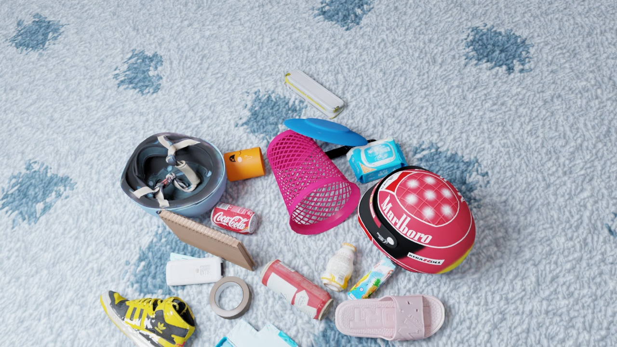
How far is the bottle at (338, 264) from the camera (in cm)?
102.1
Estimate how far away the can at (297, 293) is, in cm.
100.3
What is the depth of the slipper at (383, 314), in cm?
93.5
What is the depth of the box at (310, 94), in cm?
131.4
